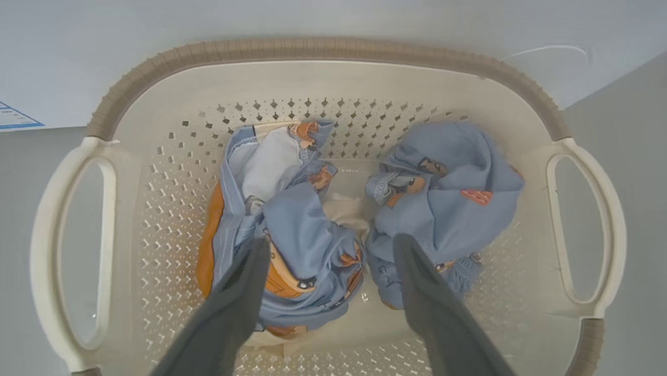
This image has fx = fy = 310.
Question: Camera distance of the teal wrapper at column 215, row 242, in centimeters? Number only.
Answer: not in the image

Question: Do you have the clothes in sight? (yes/no)
Answer: yes

Question: Point to the basket, then give the depth in centimeters.
Answer: column 328, row 49, 18.6 centimeters

